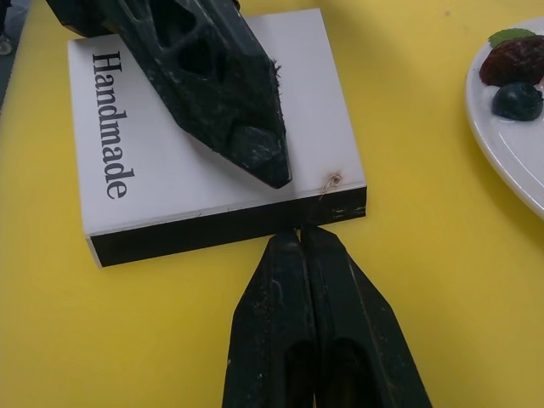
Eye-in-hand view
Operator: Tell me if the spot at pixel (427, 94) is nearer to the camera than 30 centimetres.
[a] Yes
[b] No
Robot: a
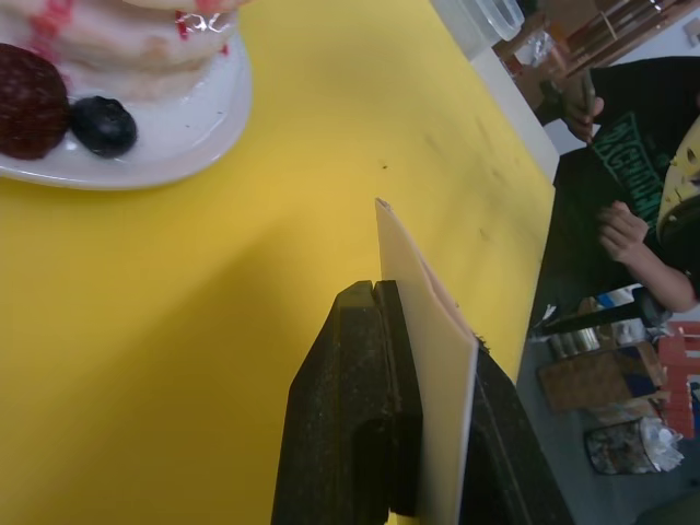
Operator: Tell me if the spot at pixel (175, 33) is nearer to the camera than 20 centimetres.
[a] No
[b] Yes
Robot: b
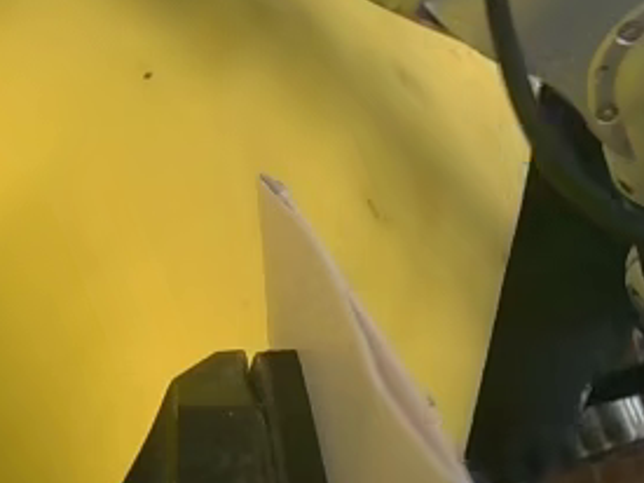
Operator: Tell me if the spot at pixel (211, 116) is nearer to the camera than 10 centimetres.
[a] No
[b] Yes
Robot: a
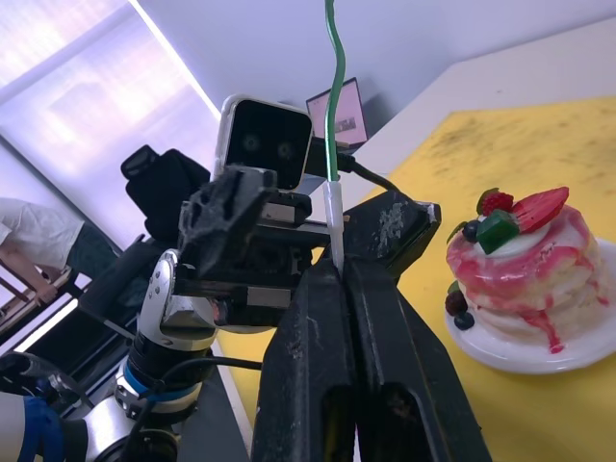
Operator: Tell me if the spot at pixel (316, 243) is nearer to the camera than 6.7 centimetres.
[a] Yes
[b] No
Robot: b
